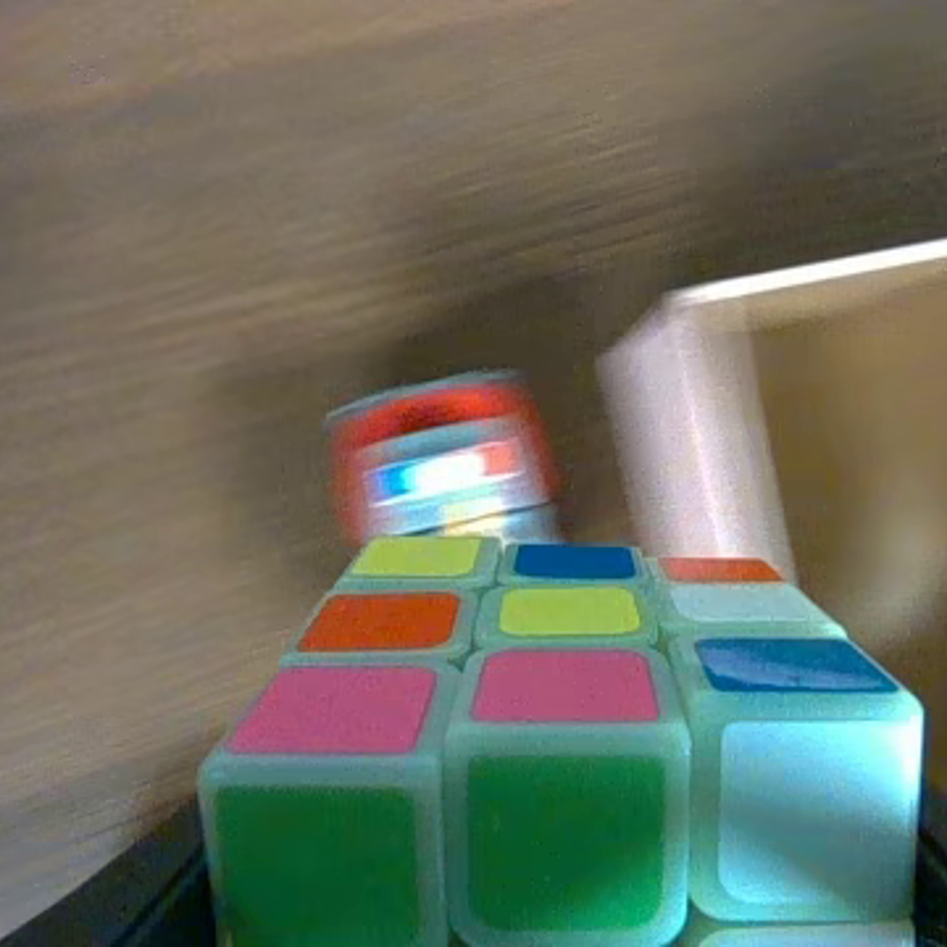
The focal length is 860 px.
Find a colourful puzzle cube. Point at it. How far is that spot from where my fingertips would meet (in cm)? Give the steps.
Where the fingertips would meet: pixel (568, 778), depth ≈ 9.5 cm
Colourful puzzle cube: pixel (564, 737), depth ≈ 6.5 cm
Ahead = object depth − fingertip depth = 6.5 − 9.5 = -3.0 cm
Right of the fingertips ≈ 0.0 cm
Down from the fingertips ≈ -1.4 cm
Straight-line distance = √(ahead² + right² + down²) = √((-3.0)² + 0.0² + (-1.4)²) = 3.3 cm
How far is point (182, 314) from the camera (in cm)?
30.8
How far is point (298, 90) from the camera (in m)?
0.319
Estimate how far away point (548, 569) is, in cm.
10.4
